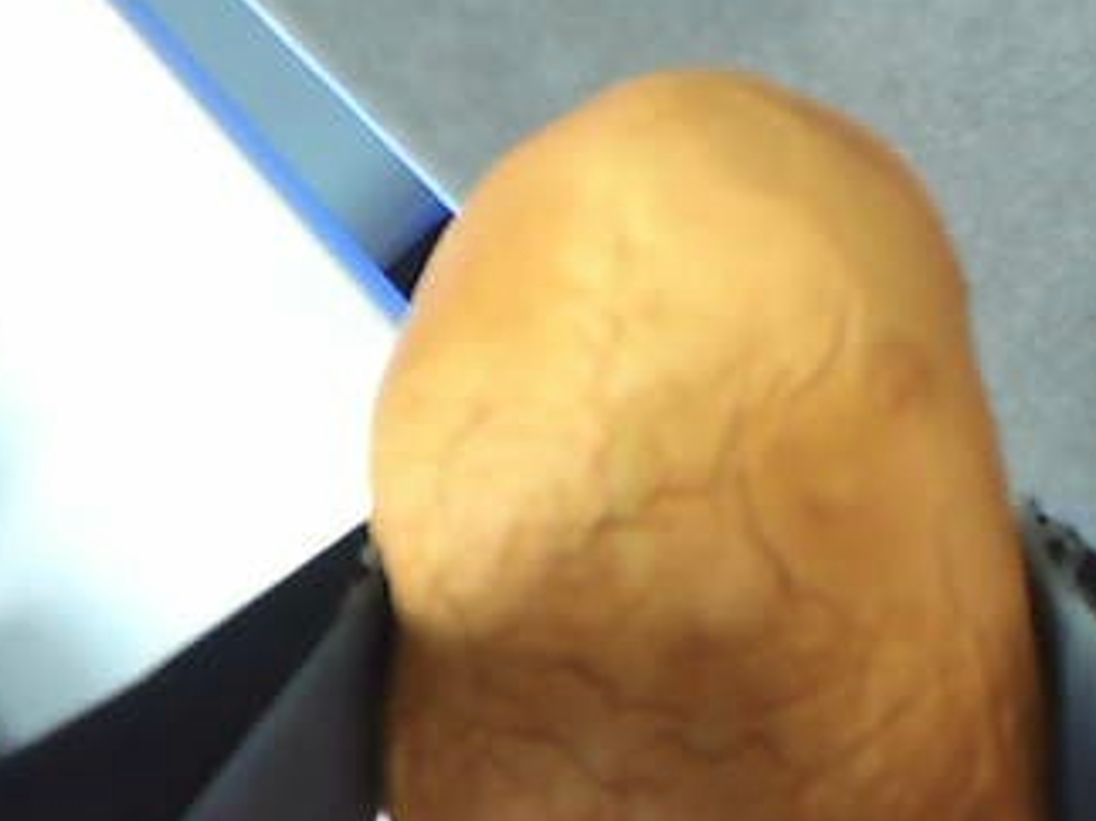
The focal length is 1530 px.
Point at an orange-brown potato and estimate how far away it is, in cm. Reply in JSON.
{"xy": [721, 693], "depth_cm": 10.1}
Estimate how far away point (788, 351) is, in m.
0.11
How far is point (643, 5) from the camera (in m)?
0.33
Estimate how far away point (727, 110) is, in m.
0.12
